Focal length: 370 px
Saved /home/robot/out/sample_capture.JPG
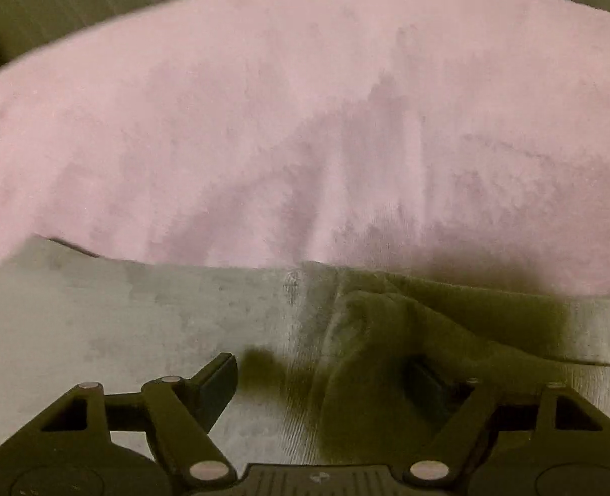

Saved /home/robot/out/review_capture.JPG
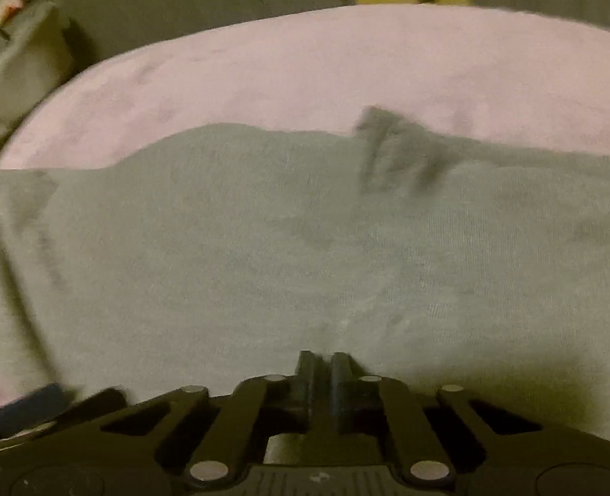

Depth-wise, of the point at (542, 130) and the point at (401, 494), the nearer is the point at (401, 494).
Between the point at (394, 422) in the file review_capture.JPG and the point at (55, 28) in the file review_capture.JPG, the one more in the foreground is the point at (394, 422) in the file review_capture.JPG.
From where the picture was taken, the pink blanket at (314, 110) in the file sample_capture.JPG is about 21.6 cm away.
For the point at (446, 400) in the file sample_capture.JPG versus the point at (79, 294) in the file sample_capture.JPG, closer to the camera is the point at (446, 400) in the file sample_capture.JPG.
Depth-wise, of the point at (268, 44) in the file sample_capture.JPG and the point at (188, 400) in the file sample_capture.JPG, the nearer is the point at (188, 400) in the file sample_capture.JPG.
